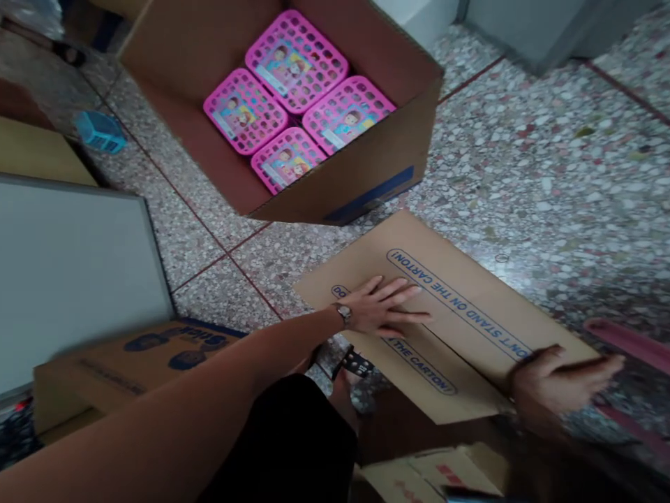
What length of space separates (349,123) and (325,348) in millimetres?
885

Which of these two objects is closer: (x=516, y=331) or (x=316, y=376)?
(x=516, y=331)

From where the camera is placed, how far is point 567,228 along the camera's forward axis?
538 millimetres

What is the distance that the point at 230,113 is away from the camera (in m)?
0.44

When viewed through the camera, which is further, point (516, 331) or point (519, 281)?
point (519, 281)

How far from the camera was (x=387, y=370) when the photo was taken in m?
0.41

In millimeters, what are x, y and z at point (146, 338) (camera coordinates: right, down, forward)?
(-731, 449, 853)

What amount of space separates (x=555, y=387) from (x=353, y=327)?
292mm

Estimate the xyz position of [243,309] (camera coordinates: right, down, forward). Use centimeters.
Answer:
(-38.9, 32.6, 93.6)

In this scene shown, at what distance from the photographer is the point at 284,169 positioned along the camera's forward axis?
0.42 metres

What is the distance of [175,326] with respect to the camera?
962 mm

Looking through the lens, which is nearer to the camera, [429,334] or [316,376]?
[429,334]

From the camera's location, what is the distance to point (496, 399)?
0.35 metres

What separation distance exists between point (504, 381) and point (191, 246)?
1.14 meters

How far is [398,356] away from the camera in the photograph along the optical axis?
1.314 feet

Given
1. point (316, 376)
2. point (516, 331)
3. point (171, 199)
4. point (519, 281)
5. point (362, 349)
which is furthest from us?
point (171, 199)

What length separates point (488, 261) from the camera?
1.969ft

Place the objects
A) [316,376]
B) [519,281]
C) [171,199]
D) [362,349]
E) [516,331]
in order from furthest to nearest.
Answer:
[171,199] > [316,376] > [519,281] > [362,349] > [516,331]

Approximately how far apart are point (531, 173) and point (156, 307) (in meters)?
1.49

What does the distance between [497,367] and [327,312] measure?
28.6 centimetres

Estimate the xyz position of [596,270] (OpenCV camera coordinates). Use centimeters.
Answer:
(63.4, 6.3, 53.8)

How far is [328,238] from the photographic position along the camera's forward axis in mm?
744

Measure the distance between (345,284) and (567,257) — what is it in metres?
0.57
